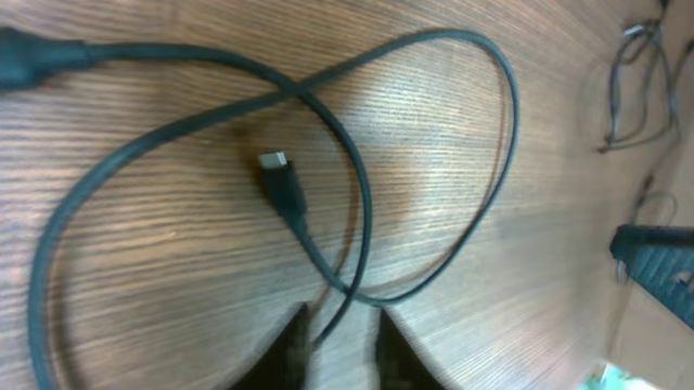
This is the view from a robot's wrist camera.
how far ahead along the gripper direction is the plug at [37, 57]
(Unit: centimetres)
1.6 centimetres
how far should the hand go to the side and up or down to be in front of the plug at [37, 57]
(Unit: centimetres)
7.2 centimetres left, then 6.5 centimetres up
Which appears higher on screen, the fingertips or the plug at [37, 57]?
the plug at [37, 57]
